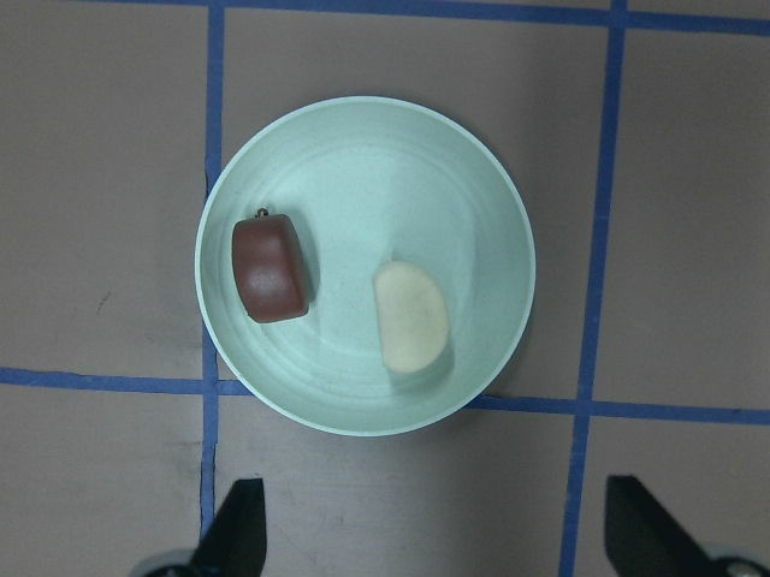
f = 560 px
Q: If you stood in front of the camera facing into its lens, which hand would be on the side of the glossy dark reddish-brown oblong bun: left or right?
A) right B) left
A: A)
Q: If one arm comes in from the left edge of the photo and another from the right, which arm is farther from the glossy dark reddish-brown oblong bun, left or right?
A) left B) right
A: B)
